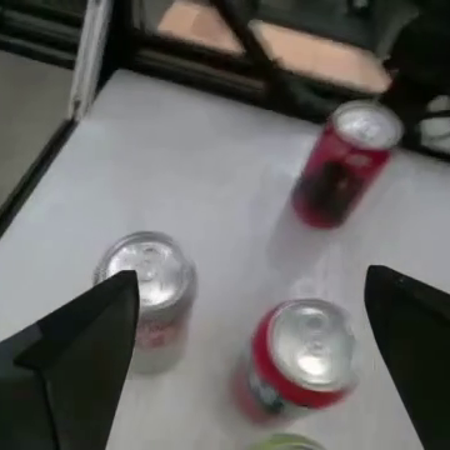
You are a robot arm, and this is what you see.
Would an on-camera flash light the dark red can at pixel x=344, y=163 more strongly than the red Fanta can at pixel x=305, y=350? No.
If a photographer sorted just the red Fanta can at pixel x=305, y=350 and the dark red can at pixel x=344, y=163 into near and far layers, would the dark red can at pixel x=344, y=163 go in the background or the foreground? The background.
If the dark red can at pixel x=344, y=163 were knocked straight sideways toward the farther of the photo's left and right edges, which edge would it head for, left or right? Left.
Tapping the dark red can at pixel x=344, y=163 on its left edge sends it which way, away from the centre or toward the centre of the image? Away from the centre.
